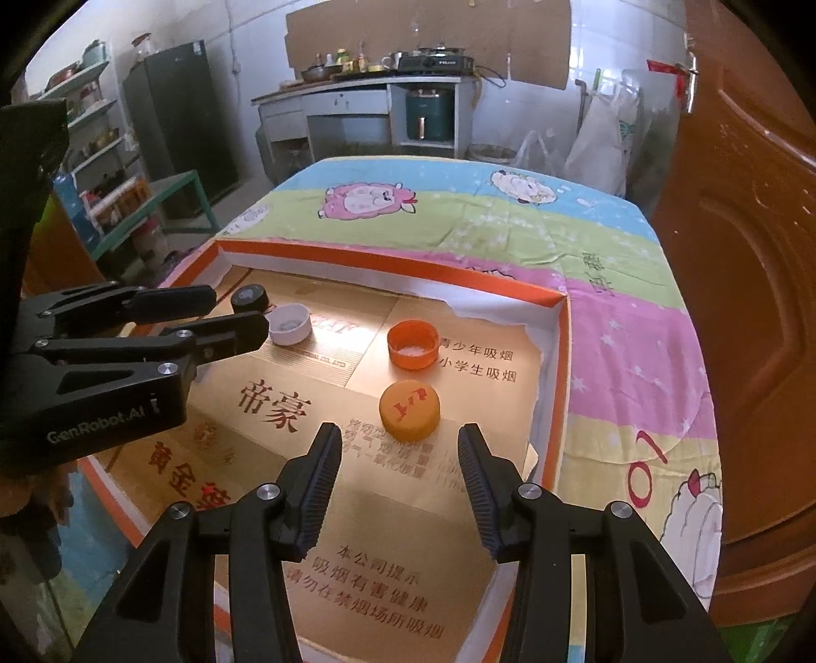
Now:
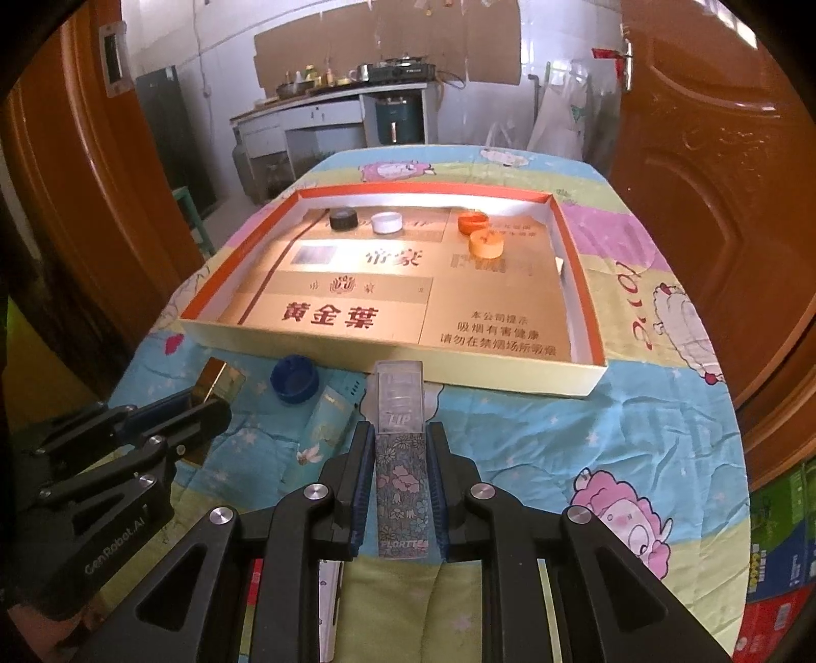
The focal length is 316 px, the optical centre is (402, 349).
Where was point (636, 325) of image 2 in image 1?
hidden
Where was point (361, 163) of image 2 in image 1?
[333, 183]
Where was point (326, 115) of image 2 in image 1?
[351, 103]
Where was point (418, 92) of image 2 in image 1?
[452, 87]
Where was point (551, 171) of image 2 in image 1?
[583, 215]
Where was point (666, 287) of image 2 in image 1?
[697, 480]
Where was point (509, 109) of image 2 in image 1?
[551, 116]
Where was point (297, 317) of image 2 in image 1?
[160, 467]
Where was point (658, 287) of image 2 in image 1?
[686, 482]
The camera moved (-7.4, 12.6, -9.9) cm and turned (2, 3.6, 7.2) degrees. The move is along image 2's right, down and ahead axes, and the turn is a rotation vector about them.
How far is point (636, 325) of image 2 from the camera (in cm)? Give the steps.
Match in image 1: hidden, so can't triangulate
Depth ≈ 20.0 cm
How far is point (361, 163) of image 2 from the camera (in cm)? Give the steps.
Match in image 1: (333, 183)
Lens distortion: too large to triangulate
Depth ≈ 48.4 cm
